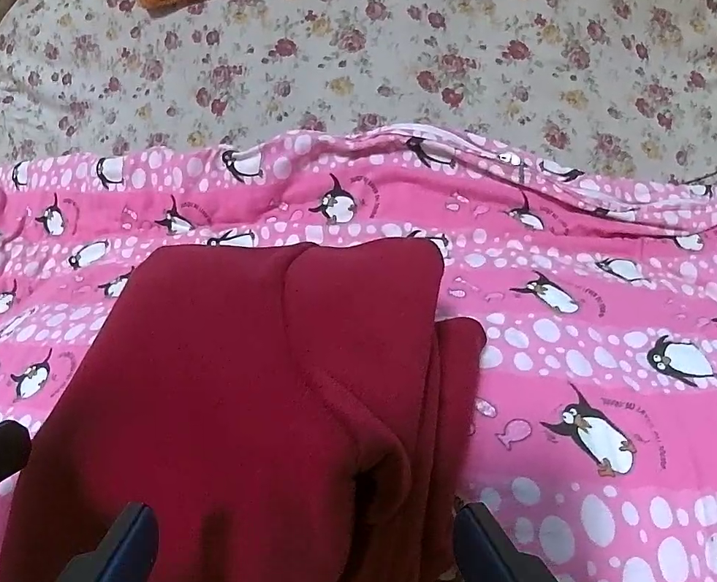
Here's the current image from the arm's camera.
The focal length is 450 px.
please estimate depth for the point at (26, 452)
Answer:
4.8 in
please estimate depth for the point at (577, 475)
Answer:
7.3 in
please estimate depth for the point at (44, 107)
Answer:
21.0 in
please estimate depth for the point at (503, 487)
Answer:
7.2 in
